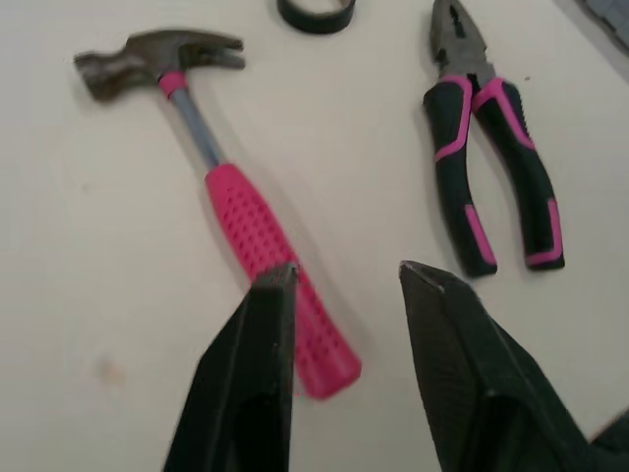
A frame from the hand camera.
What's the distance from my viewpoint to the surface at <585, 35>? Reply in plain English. Somewhere near 22.8 centimetres.
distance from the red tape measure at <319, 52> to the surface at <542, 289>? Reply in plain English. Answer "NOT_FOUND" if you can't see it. NOT_FOUND
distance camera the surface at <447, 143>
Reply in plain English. The depth is 18.2 centimetres.
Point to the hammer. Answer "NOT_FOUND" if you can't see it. <250, 215>
